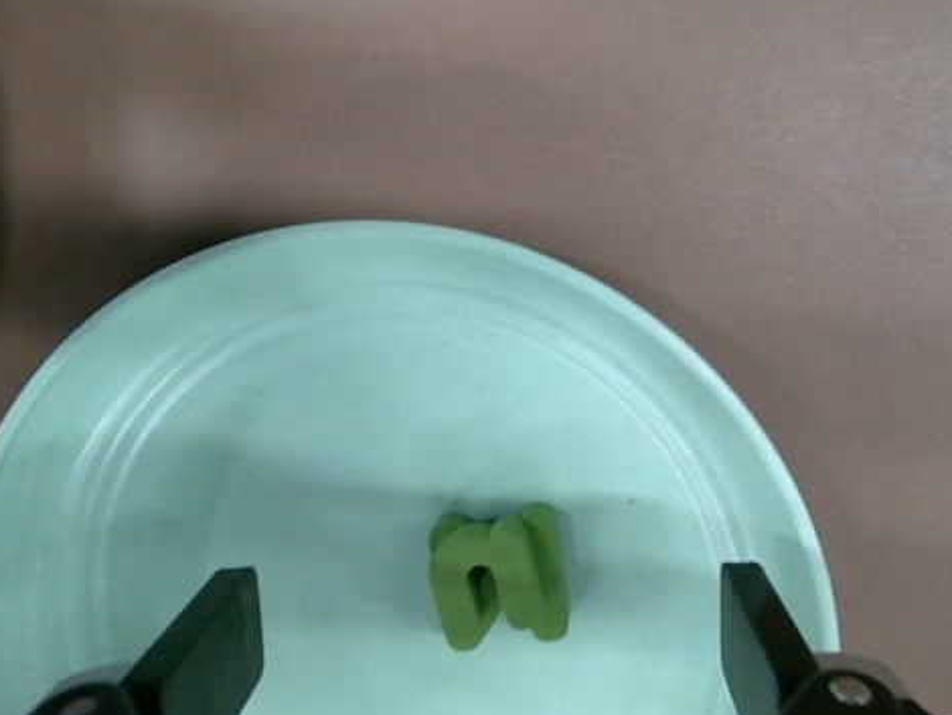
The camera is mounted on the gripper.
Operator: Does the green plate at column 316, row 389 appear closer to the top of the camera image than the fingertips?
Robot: Yes.
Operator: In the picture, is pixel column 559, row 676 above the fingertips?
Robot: No.
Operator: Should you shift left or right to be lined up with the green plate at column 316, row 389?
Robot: Left.
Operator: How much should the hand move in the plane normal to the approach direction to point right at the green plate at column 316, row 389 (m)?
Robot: 0.043 metres to the left and 0.033 metres up.
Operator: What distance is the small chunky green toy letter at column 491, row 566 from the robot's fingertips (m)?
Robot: 0.011 metres.
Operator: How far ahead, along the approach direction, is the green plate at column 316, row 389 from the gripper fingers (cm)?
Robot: 2.6 centimetres.
